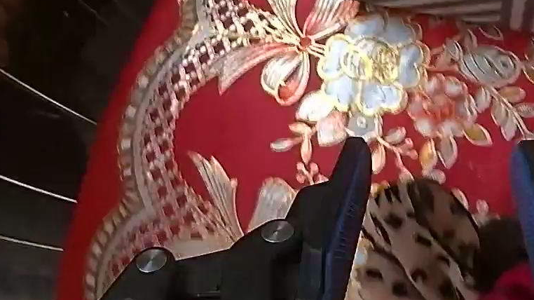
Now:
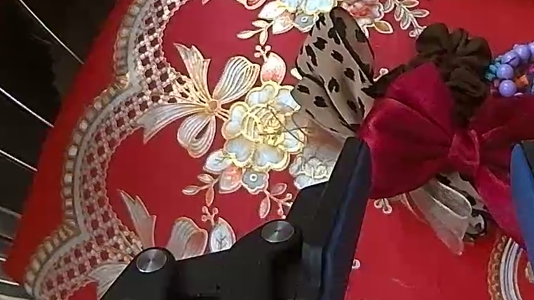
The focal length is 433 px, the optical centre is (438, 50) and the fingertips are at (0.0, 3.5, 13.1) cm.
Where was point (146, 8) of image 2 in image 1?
[150, 94]
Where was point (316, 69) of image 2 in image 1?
[390, 247]
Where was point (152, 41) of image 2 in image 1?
[161, 145]
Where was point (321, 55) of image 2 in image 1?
[397, 236]
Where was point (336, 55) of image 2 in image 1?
[420, 239]
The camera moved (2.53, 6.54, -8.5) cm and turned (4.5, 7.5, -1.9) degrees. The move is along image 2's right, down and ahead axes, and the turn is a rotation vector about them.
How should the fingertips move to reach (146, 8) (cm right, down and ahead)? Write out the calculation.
Same point in image 1: (150, 94)
Lens distortion: too large to triangulate
Estimated depth ≈ 26.4 cm
Right of the camera ≈ -21.4 cm
Down from the camera ≈ -3.1 cm
Offset = (right, down, depth) - fingertips = (-21.4, -3.1, 26.4) - (0.0, 3.5, 13.1) = (-21.4, -6.6, 13.3) cm
If I closed now, would that point be between the fingertips? no
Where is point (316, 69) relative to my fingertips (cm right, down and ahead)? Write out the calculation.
Same point in image 1: (390, 247)
Lens distortion: significant, but it mostly cancels in the depth
Corrected for the turn = (390, 247) rotated by (-4.5, -7.5, 1.9) degrees = (321, 293)
Disparity in y = 293 - 69 = 224 px
Pixels from centre = 293 - 50 = 243 px
Depth = (focal length * move down - pixels from centre * move ahead) / disparity = (433 * 6.54 - 243 * (-8.5)) / 224 = (2831.82 - (-2065.5)) / 224 = 4897.32 / 224 = 21.9 cm
Right of the camera ≈ -6.4 cm
Down from the camera ≈ 0.9 cm
Offset = (right, down, depth) - fingertips = (-6.4, 0.9, 21.9) - (0.0, 3.5, 13.1) = (-6.4, -2.6, 8.8) cm
If I closed now, would that point be between the fingertips? no
